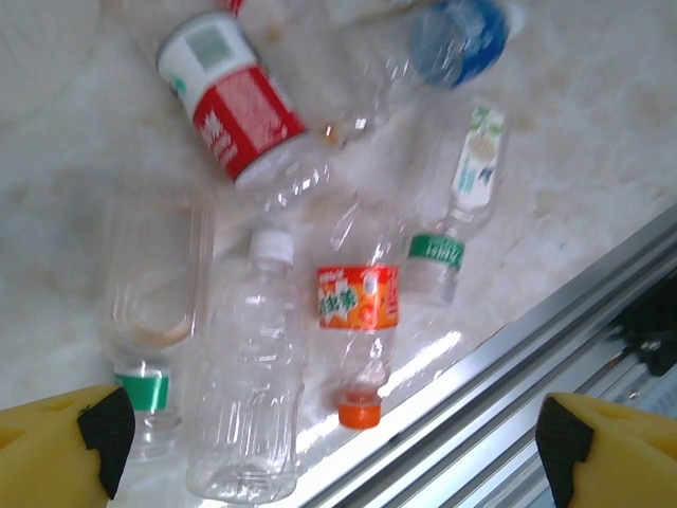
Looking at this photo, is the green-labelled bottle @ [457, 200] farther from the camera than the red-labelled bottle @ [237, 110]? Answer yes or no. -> Yes.
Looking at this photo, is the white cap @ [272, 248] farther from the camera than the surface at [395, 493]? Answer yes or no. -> No.
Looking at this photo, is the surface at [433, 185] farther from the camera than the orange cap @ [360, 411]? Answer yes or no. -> Yes.
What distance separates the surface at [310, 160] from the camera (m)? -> The camera sees the surface at [310, 160] at a depth of 0.275 m.
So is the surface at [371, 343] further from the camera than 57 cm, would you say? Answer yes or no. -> No.
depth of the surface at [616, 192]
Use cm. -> Along the camera's viewing axis, the surface at [616, 192] is 41.8 cm out.
